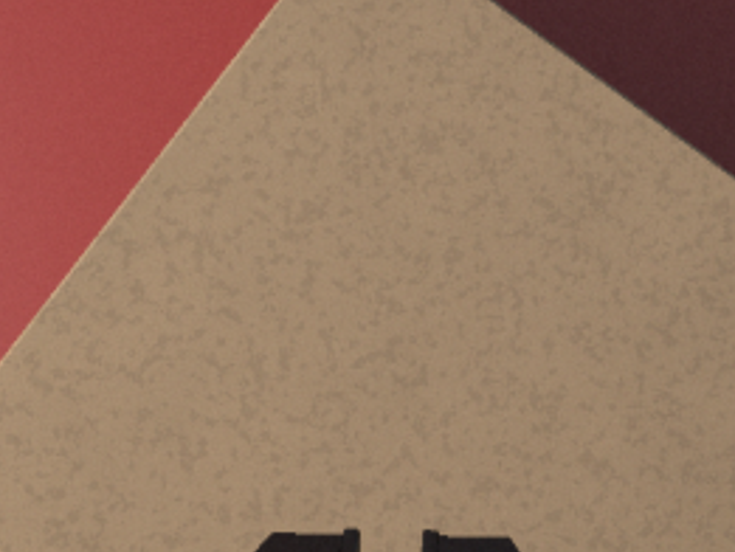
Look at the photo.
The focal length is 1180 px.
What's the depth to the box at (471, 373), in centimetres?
23.4 cm.
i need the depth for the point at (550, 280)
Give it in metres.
0.233 m.
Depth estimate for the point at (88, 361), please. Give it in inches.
9.3 in.
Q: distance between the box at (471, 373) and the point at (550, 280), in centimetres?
2.4 cm.
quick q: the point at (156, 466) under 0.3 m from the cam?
Yes.
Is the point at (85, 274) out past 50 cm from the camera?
No.
